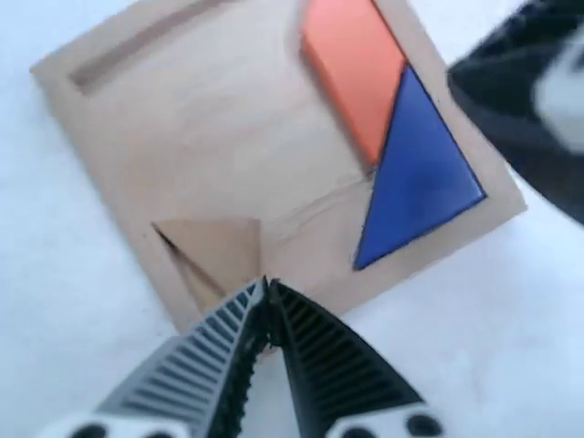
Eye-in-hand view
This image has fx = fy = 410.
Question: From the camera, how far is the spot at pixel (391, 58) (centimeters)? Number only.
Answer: 13.3

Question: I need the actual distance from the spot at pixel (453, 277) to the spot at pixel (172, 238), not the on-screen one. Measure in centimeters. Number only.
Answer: 9.7

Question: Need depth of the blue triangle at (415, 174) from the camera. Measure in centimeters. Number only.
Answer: 13.2

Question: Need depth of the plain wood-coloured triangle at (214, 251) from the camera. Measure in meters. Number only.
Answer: 0.143

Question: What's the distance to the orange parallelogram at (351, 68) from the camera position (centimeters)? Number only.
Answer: 13.3

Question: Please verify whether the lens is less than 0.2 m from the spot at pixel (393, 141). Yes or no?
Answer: Yes

